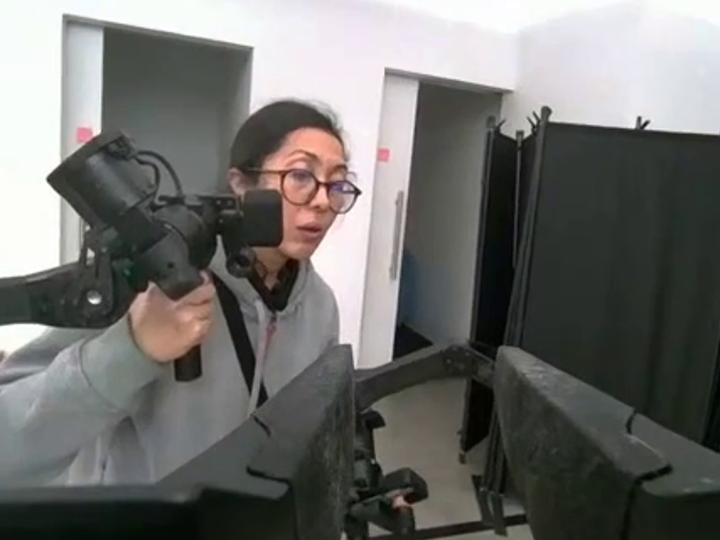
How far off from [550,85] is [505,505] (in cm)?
237.1

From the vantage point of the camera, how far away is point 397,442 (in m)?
3.123

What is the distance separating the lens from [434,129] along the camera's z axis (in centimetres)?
372.6

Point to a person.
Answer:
[194,365]

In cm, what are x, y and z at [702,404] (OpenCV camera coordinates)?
(146.8, 57.5, 226.1)

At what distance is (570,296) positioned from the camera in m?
2.281

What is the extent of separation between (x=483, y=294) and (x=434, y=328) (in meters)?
1.472

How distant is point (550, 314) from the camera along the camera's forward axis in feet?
7.580

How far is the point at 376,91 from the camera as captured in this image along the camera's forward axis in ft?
10.558

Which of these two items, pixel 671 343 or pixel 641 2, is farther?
pixel 641 2

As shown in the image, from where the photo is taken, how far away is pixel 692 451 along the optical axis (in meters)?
0.062

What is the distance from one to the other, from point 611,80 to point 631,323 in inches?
54.52

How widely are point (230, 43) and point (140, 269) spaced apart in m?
2.731

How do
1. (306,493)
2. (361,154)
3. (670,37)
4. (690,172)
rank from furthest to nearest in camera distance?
(361,154)
(670,37)
(690,172)
(306,493)

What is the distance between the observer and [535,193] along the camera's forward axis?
7.340 feet

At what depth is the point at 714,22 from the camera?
7.895 feet

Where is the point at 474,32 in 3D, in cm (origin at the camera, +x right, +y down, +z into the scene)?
(71.0, -146.3, 333.6)

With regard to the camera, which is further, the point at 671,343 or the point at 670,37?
the point at 670,37
